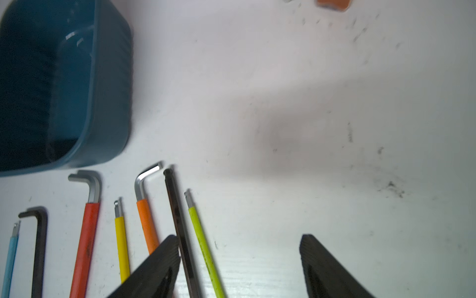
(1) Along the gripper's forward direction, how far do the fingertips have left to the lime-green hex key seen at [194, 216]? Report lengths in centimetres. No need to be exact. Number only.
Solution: 8
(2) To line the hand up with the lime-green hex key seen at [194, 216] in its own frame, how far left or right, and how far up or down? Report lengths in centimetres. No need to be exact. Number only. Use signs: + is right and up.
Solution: -5, -7
